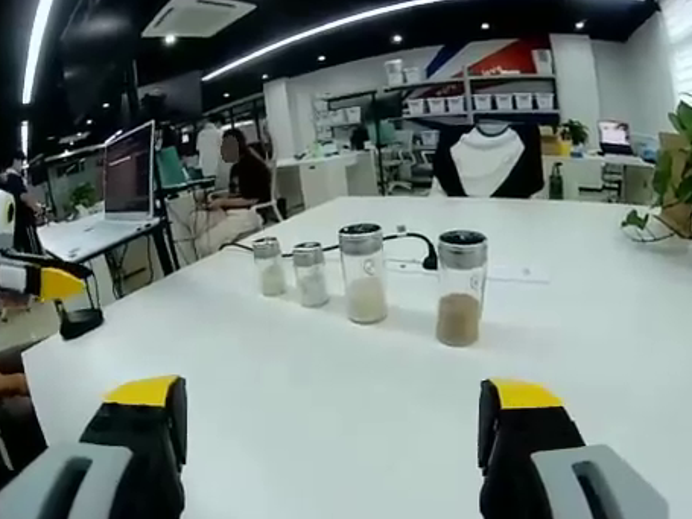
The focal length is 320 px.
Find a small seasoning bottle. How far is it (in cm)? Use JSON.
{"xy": [307, 254], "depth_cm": 45.2}
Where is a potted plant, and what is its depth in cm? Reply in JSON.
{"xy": [574, 131], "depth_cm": 221.4}
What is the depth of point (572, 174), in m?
2.168
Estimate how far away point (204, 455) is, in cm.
22.3
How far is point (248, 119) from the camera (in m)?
6.398
